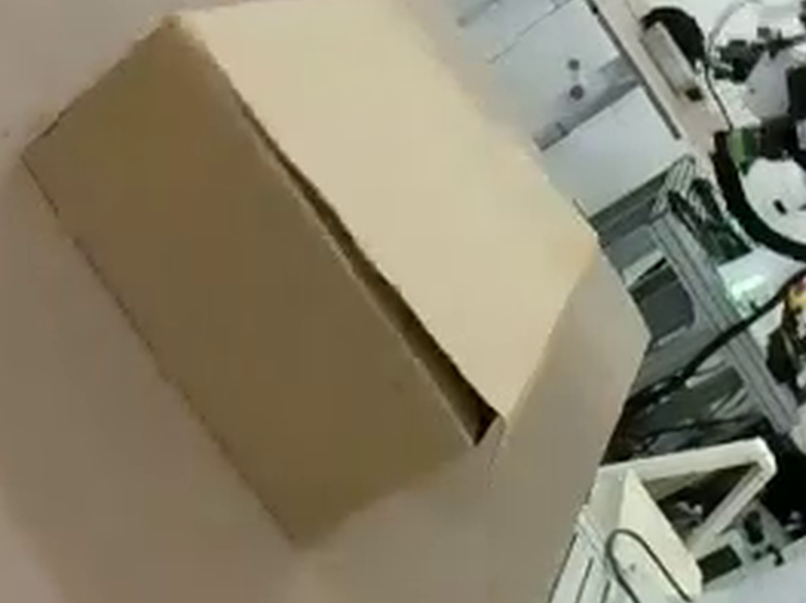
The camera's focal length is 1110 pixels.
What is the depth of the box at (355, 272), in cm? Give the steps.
Actual span ≈ 18.0 cm
Edge pixels: (164, 22), (480, 436)
Span in the image = √((480 − 164)² + (436 − 22)²) = 521 px
Distance = focal length × actual span / span in the image = 1110 × 18.0 / 521 = 38.3 cm
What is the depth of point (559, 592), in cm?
91.2
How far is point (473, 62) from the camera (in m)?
1.019
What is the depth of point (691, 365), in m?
2.545
